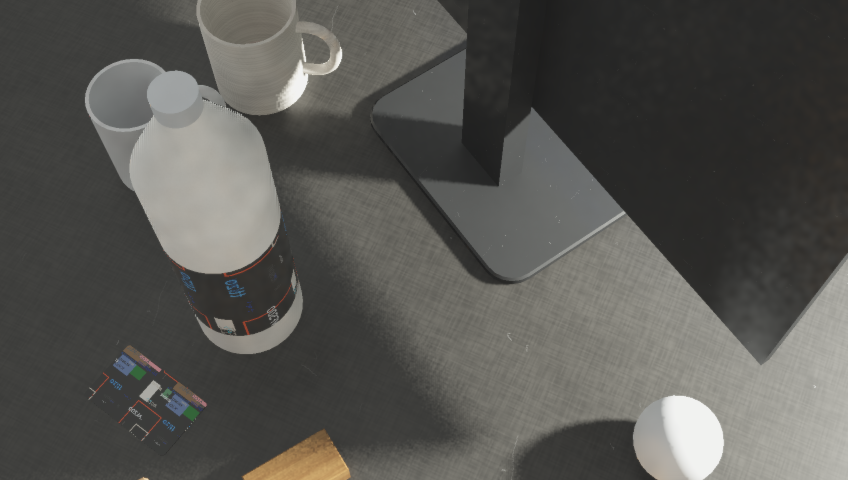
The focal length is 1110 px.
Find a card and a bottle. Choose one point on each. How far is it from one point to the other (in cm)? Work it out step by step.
Card: pixel (146, 400), depth ≈ 88.2 cm
Bottle: pixel (217, 216), depth ≈ 69.4 cm
Offset across the image ≈ 17.0 cm
Depth offset = 88.2 - 69.4 = 18.8 cm
Straight-line distance = √(offset across the image² + depth offset²) = √(17.0² + 18.8²) = 25.3 cm
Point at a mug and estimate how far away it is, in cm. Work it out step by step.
Location: (265, 63)
Edge pixels: (209, 57), (341, 57)
Apparent size = 341 - 209 = 132 px
Physical size ≈ 11.4 cm
Distance = focal length · physical size / apparent size = 1110 · 11.4 / 132 = 95.9 cm
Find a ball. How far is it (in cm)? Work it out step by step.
Location: (678, 439)
Edge pixels: (633, 438), (722, 438)
Apparent size = 722 - 633 = 89 px
Physical size ≈ 6.4 cm
Distance = focal length · physical size / apparent size = 1110 · 6.4 / 89 = 79.8 cm
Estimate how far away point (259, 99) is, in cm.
98.2
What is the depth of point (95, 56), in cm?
103.5
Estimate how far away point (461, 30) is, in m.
1.047
